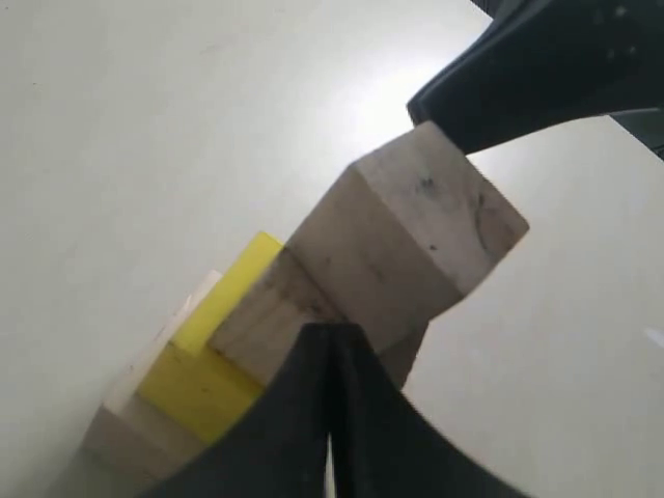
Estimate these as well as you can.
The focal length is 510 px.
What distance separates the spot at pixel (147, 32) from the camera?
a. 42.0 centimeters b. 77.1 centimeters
a. 42.0 centimeters
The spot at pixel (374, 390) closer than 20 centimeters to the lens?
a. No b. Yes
b. Yes
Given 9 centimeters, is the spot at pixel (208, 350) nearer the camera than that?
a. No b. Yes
a. No
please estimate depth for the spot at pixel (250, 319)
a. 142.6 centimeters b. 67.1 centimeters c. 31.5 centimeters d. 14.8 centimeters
d. 14.8 centimeters
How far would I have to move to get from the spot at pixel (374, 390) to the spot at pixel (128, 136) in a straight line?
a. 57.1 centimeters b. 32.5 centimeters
b. 32.5 centimeters
